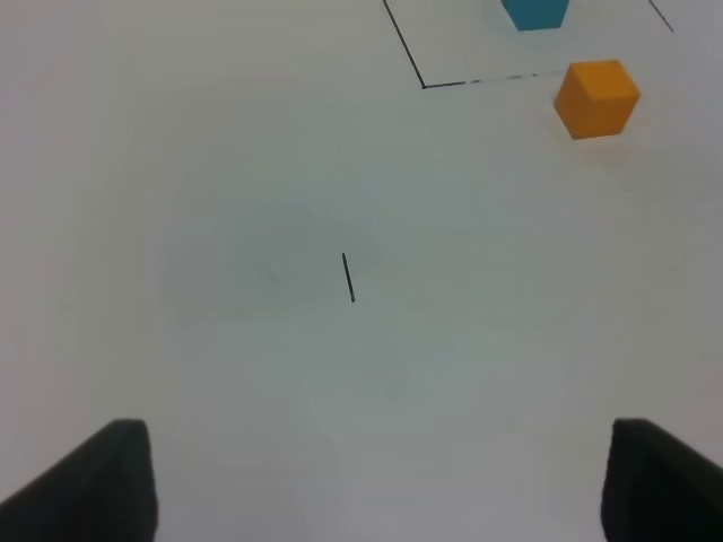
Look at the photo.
With fingers that open to 10 cm, is the orange block @ (599, 96) narrow enough for the gripper to close around it? (Y/N)
Answer: Y
Tell me the move, in the camera's own directions (left/right, up/down, forward/back), that brings the blue block @ (523, 17) to where the orange block @ (599, 96) is. I need it in cm.
Answer: right by 3.3 / down by 8.8 / back by 8.9
